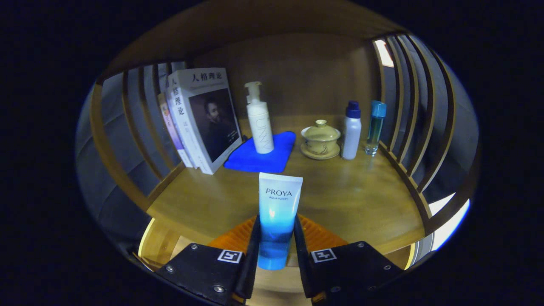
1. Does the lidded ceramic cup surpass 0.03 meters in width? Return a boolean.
True
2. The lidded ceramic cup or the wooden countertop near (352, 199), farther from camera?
The lidded ceramic cup.
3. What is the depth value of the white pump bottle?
About 0.262 meters.
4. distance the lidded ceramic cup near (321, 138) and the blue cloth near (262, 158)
About 0.123 meters.
